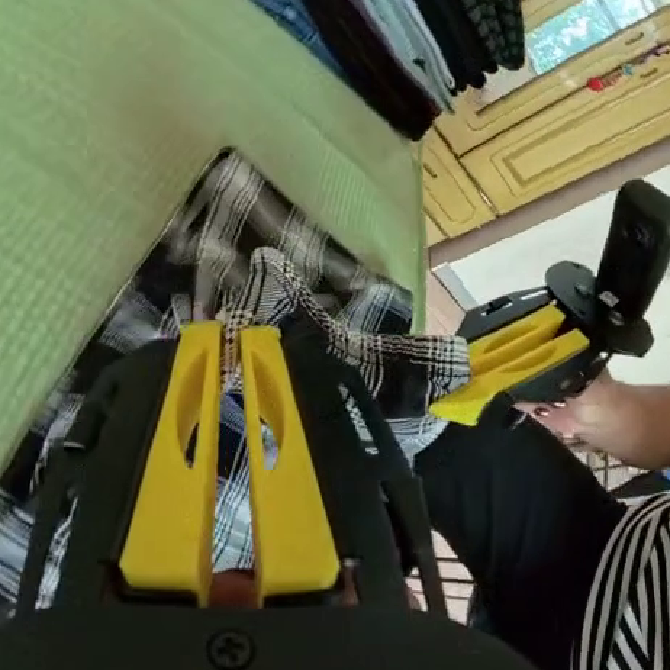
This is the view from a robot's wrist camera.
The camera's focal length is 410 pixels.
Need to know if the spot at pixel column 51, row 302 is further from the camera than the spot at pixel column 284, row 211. No
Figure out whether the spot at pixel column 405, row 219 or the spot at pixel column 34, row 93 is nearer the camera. The spot at pixel column 34, row 93
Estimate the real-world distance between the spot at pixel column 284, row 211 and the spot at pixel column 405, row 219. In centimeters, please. 23.5 cm
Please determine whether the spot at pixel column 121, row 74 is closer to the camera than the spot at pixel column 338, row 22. Yes
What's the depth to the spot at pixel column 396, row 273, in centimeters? 46.9 cm
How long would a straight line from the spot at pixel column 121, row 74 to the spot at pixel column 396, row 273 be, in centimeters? 35.0 cm
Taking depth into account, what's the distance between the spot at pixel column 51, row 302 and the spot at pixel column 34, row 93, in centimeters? 17.6 cm
